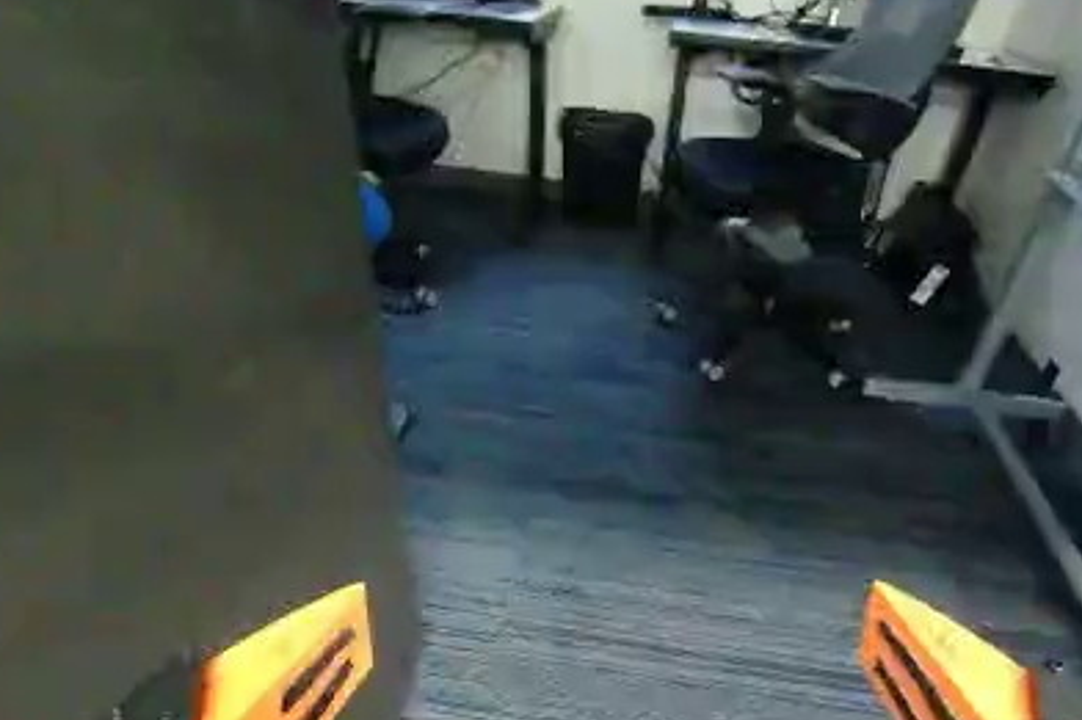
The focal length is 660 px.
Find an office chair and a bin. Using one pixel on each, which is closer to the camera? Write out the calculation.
Office chair: at (881, 40), depth ≈ 161.7 cm
Bin: at (605, 164), depth ≈ 264.3 cm
Compare the depths: 161.7 < 264.3
Closer: office chair
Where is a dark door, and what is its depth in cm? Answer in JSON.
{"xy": [1, 315], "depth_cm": 27.8}
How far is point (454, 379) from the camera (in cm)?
177.6
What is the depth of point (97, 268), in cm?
32.7
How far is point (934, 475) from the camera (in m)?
1.610
